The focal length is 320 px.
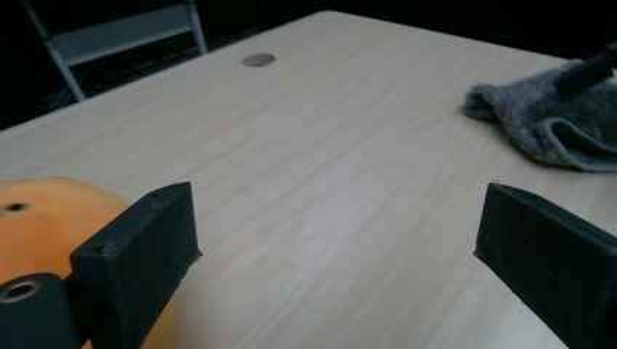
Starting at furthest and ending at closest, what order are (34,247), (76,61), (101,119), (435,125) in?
(76,61), (101,119), (435,125), (34,247)

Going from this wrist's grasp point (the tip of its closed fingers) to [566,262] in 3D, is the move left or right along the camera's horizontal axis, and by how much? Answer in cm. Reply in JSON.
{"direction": "right", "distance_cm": 4.6}

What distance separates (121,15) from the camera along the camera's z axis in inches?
70.40

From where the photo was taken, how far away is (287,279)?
0.201m

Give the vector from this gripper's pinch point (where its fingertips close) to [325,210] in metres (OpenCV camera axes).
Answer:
(0.003, 0.020, 0.130)

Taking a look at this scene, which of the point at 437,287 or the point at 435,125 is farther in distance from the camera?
the point at 435,125

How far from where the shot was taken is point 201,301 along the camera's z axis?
0.194 m

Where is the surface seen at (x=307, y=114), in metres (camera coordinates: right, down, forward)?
(-0.001, -0.066, 0.345)

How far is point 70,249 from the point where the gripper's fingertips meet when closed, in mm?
100

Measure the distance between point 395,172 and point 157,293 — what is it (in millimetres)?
227

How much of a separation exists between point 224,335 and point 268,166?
0.477 ft

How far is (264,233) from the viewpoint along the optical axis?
23.0 centimetres

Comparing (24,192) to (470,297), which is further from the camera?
(470,297)

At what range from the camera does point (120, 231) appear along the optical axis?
0.211ft

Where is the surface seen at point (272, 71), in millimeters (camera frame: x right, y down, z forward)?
(-49, -141, 432)

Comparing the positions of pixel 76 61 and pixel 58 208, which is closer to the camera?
pixel 58 208

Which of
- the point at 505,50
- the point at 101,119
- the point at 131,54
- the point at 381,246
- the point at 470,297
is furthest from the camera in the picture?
the point at 131,54

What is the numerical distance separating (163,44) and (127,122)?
82.81 inches

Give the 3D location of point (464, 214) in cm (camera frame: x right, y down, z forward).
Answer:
(11.5, 2.9, 23.2)

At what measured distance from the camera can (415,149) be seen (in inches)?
11.47

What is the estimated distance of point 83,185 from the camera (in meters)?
0.143

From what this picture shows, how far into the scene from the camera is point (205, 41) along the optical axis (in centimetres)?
203.4

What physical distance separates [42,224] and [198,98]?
0.296 m

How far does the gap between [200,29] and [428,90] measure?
196.1 centimetres

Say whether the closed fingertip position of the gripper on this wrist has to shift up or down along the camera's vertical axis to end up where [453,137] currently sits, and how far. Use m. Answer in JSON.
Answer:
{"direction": "up", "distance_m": 0.043}

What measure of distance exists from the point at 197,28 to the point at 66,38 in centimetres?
68.1

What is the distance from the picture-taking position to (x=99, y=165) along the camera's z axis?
0.300 m
